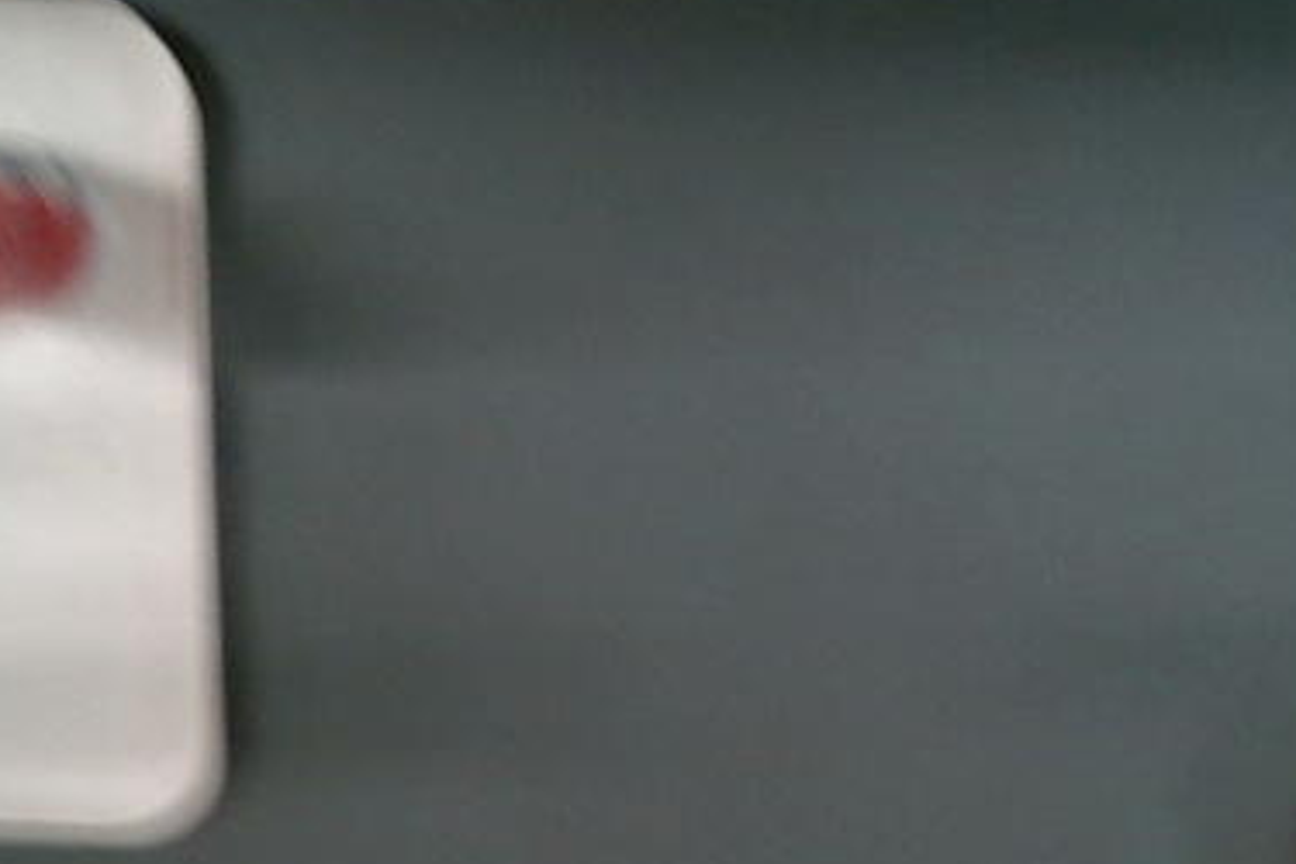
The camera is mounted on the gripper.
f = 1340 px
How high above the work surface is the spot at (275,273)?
0 millimeters

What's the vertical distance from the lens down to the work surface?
410 millimeters

